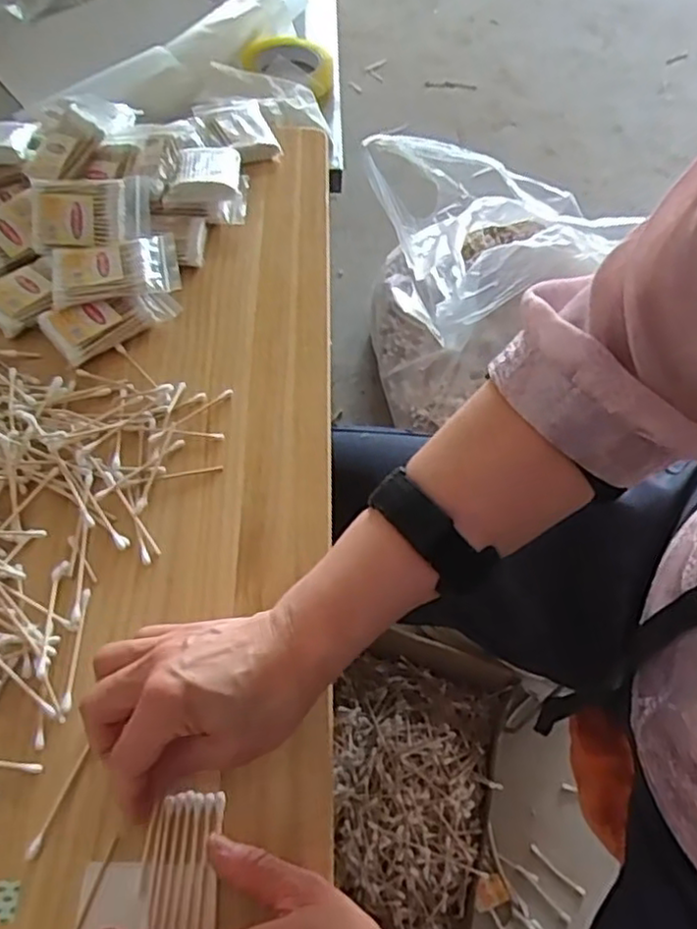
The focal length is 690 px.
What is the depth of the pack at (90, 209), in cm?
56.5
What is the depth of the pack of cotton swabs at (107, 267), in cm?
54.1
